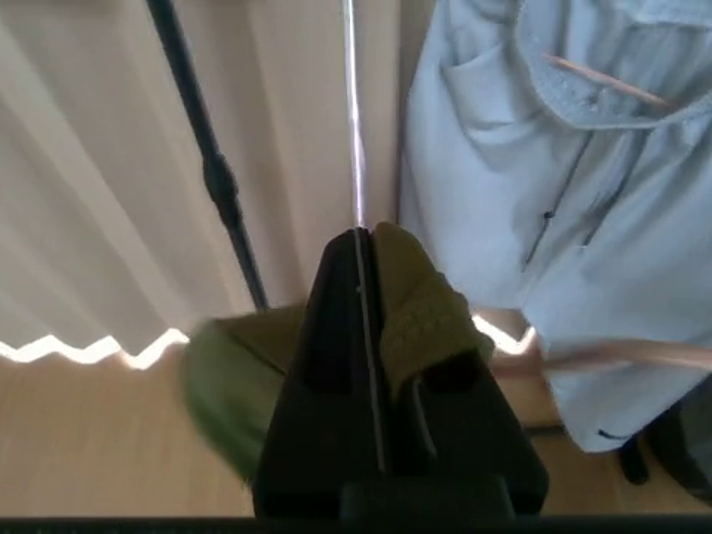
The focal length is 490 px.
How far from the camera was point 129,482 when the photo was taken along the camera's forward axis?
3.863ft

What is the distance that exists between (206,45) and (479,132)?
38.2cm

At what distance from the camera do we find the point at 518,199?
68.2 cm

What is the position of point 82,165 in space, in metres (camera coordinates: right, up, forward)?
(-0.447, 0.166, 0.769)

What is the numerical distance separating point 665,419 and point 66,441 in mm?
1442

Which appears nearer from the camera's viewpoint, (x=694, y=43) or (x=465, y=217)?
(x=694, y=43)

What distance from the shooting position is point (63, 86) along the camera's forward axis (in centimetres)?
65.3

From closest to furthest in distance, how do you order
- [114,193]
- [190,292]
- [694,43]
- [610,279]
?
[694,43], [610,279], [114,193], [190,292]

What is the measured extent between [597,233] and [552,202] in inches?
2.52

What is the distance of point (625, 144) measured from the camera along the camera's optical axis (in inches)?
19.89

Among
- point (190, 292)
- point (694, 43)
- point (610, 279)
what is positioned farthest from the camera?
point (190, 292)

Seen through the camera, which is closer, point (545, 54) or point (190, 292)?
point (545, 54)

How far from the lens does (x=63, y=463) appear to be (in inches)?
47.60

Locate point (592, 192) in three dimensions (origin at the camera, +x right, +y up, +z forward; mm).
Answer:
(269, 86, 563)

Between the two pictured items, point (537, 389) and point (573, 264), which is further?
point (537, 389)

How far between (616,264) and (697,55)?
0.851 ft

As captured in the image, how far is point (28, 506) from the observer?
115.5 centimetres

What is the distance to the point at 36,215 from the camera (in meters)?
0.871

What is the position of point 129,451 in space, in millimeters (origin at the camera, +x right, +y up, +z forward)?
(-582, -475, 1217)

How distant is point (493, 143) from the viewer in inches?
25.68

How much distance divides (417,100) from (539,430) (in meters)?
0.873

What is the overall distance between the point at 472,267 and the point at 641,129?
1.090ft

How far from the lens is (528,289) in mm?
715
